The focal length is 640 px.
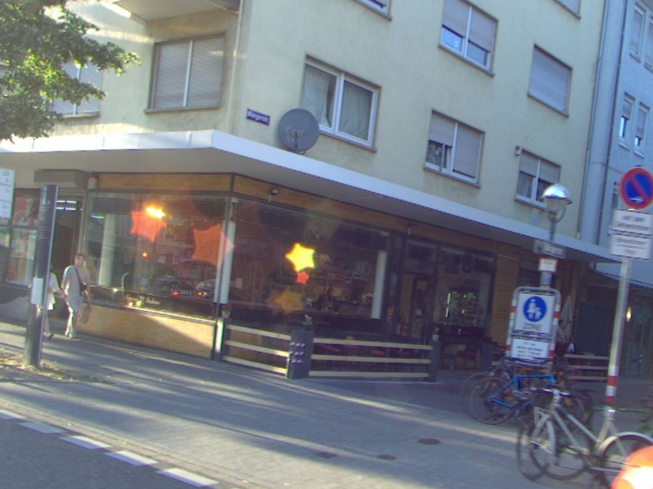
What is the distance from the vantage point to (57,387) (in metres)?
9.32

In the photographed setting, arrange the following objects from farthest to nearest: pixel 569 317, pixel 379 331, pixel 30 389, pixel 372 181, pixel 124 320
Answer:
1. pixel 569 317
2. pixel 379 331
3. pixel 124 320
4. pixel 372 181
5. pixel 30 389

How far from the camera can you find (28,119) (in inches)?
403

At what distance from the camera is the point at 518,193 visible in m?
19.3

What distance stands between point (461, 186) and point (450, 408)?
27.7 ft

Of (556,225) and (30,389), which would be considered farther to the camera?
(556,225)

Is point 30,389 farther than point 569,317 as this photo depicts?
No

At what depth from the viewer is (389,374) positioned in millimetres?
13205

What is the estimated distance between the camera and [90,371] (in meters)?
10.9

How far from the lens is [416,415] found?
9488 millimetres

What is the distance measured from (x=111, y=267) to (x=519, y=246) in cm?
1108

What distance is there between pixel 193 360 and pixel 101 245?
7162 millimetres

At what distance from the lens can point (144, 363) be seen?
12.0 meters

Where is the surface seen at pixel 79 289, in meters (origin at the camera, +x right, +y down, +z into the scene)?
(-5.32, 0.99, 14.62)

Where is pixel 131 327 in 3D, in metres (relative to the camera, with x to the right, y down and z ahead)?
(-4.19, 1.77, 14.45)

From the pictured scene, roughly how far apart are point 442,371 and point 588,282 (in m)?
7.40

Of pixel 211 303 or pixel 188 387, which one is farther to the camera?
pixel 211 303

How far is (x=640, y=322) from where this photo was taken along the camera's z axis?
24847 millimetres

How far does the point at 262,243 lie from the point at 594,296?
12.2 meters

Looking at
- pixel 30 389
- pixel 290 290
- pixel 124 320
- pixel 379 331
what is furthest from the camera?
pixel 290 290

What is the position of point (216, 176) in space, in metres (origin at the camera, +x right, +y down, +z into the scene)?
(-2.17, -1.29, 13.46)

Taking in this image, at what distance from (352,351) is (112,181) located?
6.62 metres

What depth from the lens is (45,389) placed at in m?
9.01
